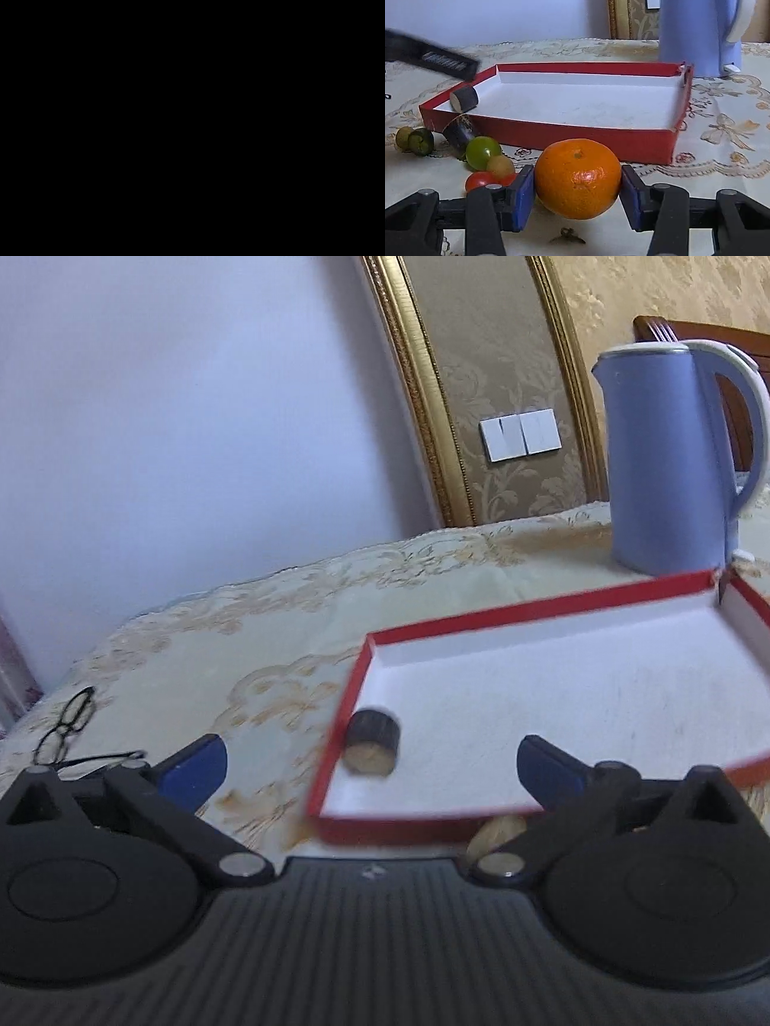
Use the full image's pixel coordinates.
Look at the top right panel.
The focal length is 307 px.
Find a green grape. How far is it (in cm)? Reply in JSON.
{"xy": [483, 151], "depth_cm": 26.8}
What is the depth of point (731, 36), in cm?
41.0
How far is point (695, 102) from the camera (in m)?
0.370
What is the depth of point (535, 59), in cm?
65.8
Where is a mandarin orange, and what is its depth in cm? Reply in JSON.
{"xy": [578, 178], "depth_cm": 12.1}
